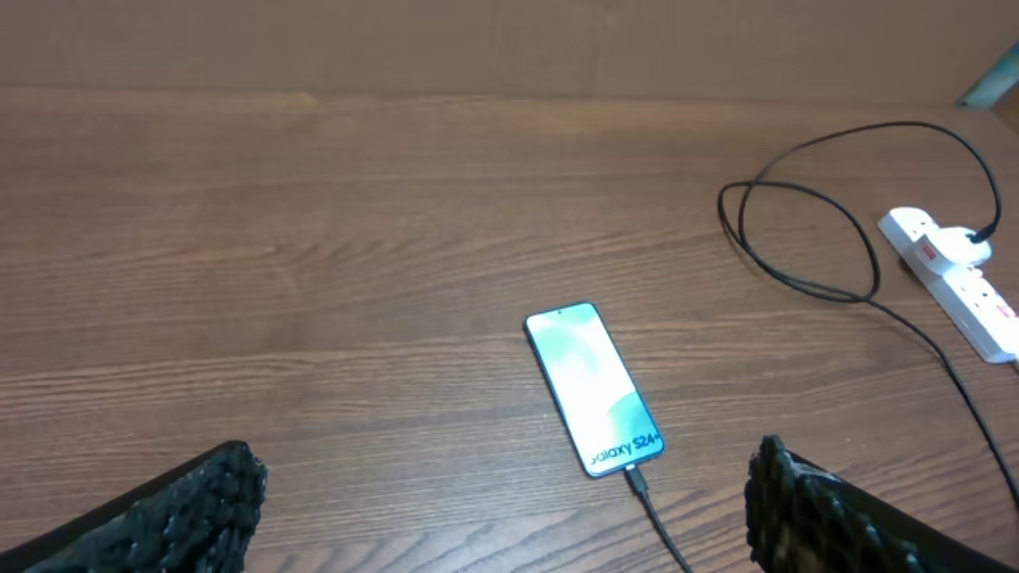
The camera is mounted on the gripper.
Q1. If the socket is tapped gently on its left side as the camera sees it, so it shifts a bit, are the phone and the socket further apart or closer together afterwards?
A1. Further apart

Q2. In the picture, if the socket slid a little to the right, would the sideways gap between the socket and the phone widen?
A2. Yes

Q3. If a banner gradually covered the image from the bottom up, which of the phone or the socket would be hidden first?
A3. The phone

